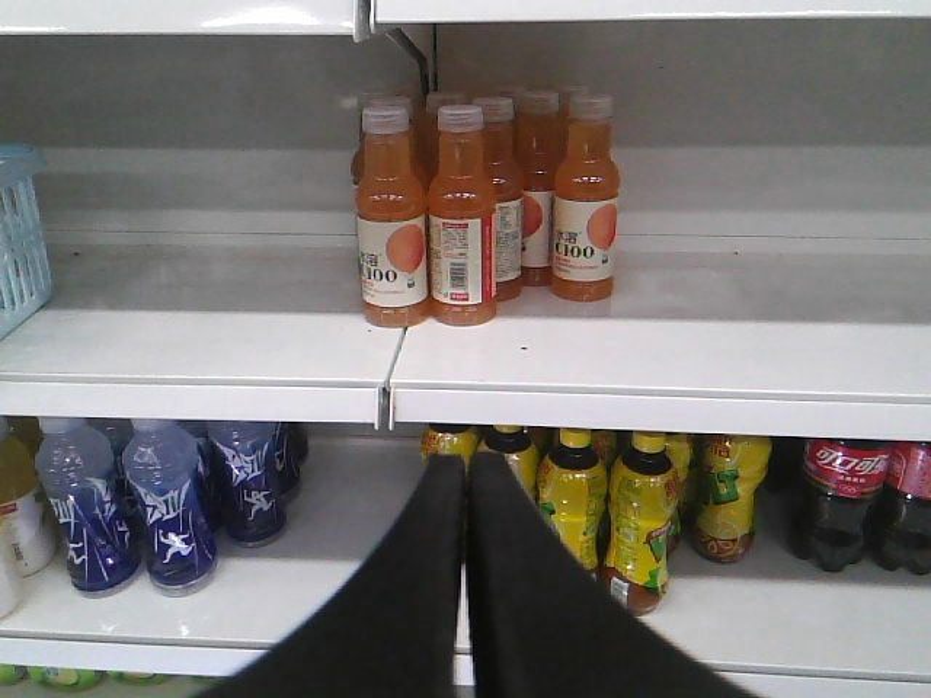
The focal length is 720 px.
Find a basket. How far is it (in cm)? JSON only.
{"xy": [24, 261], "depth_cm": 67.9}
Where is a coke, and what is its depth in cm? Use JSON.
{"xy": [841, 468], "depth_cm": 72.9}
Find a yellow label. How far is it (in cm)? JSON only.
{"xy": [735, 461], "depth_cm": 74.0}
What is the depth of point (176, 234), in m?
0.90
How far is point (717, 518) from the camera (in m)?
0.77
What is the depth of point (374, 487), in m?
0.93
